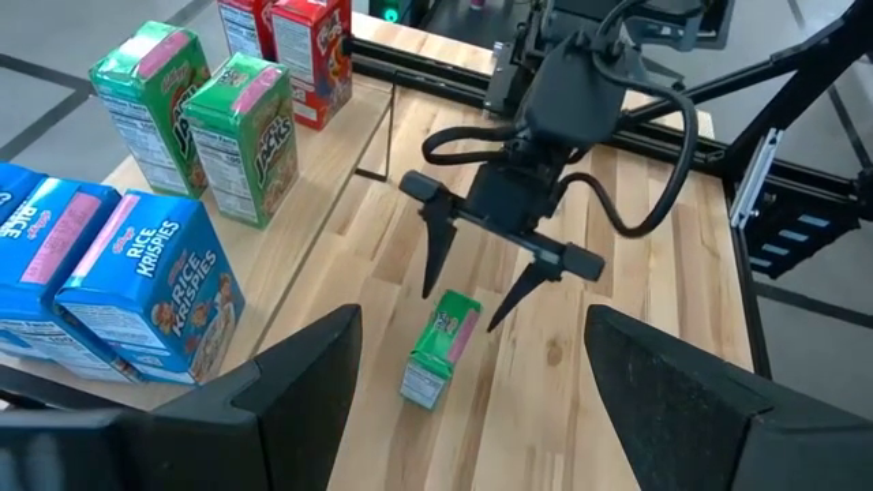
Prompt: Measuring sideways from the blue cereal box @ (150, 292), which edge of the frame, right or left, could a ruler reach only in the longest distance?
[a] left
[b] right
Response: b

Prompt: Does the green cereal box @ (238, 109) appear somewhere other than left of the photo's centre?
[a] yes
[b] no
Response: b

